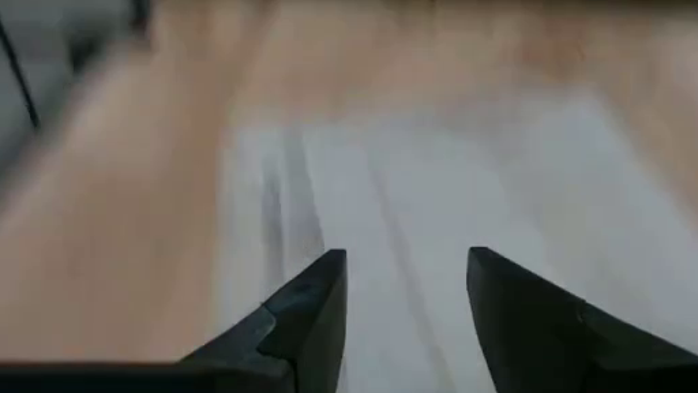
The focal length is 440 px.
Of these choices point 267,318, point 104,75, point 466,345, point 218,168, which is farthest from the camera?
point 104,75

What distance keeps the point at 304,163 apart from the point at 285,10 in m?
0.162

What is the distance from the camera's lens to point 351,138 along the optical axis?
242 mm

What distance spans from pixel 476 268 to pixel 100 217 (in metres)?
0.180

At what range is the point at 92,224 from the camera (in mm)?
204

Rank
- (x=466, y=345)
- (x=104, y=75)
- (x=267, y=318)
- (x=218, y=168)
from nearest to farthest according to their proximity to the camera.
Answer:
1. (x=267, y=318)
2. (x=466, y=345)
3. (x=218, y=168)
4. (x=104, y=75)

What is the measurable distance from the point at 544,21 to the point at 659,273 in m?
0.217

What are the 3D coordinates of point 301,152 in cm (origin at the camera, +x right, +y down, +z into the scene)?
(-2.5, -2.3, 23.5)

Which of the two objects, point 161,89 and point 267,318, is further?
point 161,89

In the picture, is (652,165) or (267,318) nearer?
(267,318)

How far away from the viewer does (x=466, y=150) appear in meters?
0.236

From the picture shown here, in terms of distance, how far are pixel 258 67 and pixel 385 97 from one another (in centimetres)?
8.5

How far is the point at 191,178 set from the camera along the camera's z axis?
22.3 cm

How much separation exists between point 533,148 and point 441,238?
3.30 inches

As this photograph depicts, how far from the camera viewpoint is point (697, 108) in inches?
10.30

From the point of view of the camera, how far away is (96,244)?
19.7cm

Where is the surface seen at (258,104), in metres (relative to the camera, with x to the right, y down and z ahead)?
(-0.053, -0.054, 0.261)

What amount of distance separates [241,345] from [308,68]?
0.805 ft

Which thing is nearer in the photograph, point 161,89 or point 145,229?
point 145,229

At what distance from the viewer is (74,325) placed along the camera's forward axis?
0.569 ft

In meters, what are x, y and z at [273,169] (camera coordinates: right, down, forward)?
(-0.038, -0.014, 0.227)

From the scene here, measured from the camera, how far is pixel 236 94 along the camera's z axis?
267 mm

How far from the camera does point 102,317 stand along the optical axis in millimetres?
176
